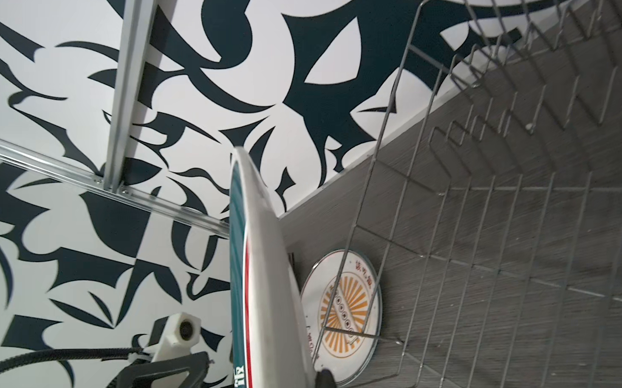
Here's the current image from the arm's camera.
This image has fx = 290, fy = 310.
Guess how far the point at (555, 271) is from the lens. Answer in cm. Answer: Close to 26.1cm.
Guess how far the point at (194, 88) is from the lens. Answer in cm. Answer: Close to 50.7cm.
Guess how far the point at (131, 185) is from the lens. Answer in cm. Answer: Close to 74.5cm.
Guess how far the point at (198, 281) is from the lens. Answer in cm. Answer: Close to 78.9cm.
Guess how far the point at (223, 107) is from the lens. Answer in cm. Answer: Close to 53.5cm.
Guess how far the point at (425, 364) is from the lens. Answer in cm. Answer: Close to 32.0cm.
